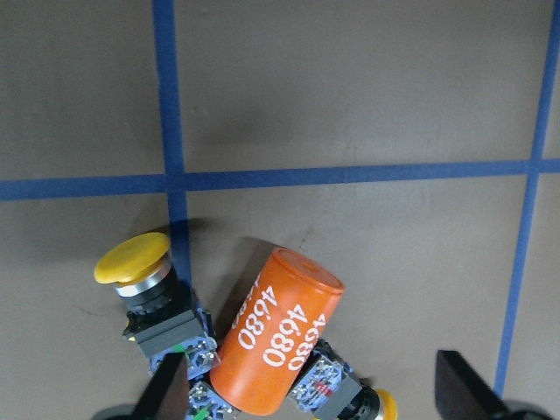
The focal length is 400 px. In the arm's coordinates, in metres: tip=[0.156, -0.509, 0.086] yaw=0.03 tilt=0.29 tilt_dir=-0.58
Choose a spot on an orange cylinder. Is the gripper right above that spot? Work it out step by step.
Orange cylinder: at (280, 346)
Going straight down, the gripper lands at: (286, 304)
Offset right in the image: about -0.004 m
Offset up in the image: about -0.023 m
Image right, in the arm's axes = (cos(yaw), sin(yaw)) = (cos(0.03), sin(0.03)) = (1.000, 0.030)
Image up, in the arm's axes = (-sin(yaw), cos(yaw)) = (-0.030, 1.000)
Move = offset right * image right + offset up * image up = -0.004 * (1.000, 0.030) + (-0.023) * (-0.030, 1.000) = (-0.003, -0.023) m
Goal = tip + move = (0.156, -0.509) + (-0.003, -0.023) = (0.153, -0.532) m
Length of the move = sqrt((-0.003)^2 + (-0.023)^2) = 0.023 m
Lined up (within 0.02 m)? 0.023 >= 0.02, so no
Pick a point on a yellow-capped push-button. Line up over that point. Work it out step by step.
Yellow-capped push-button: at (334, 389)
Going straight down, the gripper lands at: (286, 304)
Offset right in the image: about 0.032 m
Offset up in the image: about -0.068 m
Image right, in the arm's axes = (cos(yaw), sin(yaw)) = (cos(0.03), sin(0.03)) = (1.000, 0.030)
Image up, in the arm's axes = (-sin(yaw), cos(yaw)) = (-0.030, 1.000)
Move = offset right * image right + offset up * image up = 0.032 * (1.000, 0.030) + (-0.068) * (-0.030, 1.000) = (0.034, -0.067) m
Goal = tip + move = (0.156, -0.509) + (0.034, -0.067) = (0.190, -0.576) m
Length of the move = sqrt(0.034^2 + (-0.067)^2) = 0.075 m
Lined up before moving (within 0.02 m)? 0.075 >= 0.02, so no
